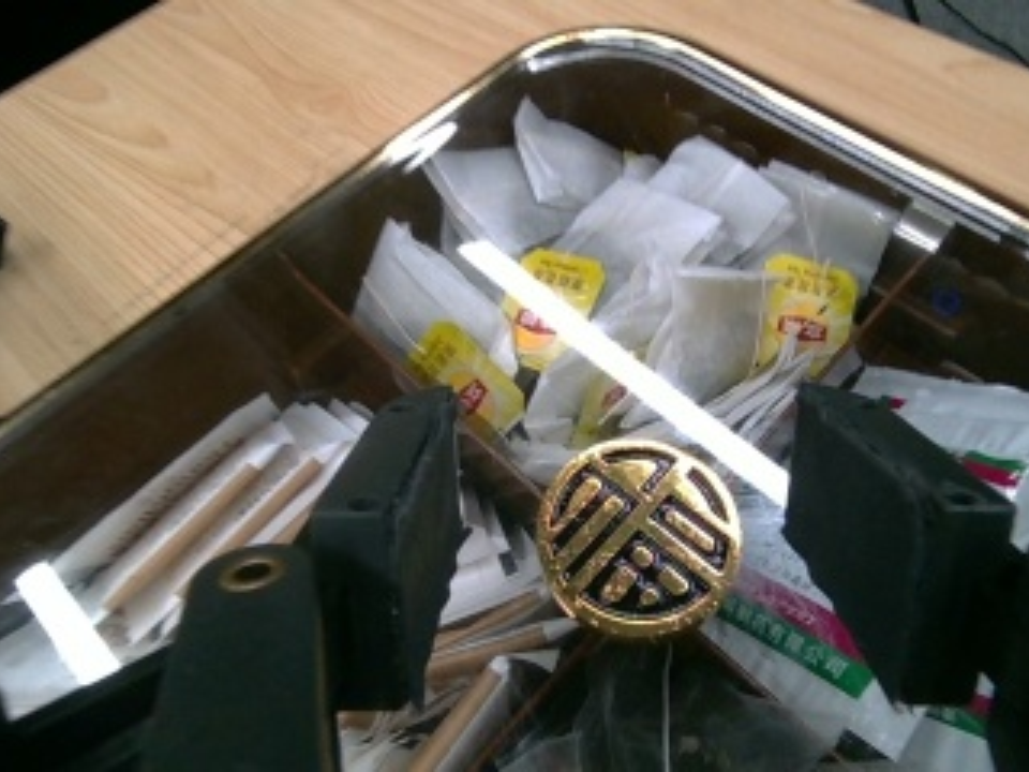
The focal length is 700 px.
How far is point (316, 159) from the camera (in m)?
0.277
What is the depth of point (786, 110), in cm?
19.1
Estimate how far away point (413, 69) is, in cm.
30.1
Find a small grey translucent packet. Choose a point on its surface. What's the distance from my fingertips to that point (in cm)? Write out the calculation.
Where the fingertips would meet: at (619, 439), depth ≈ 11.2 cm
Small grey translucent packet: at (573, 165), depth ≈ 20.9 cm
Ahead = object depth - fingertip depth = 20.9 - 11.2 = 9.7 cm
Right of the fingertips ≈ -0.6 cm
Down from the fingertips ≈ -7.5 cm
Straight-line distance = √(ahead² + right² + down²) = √(9.7² + (-0.6)² + (-7.5)²) = 12.3 cm
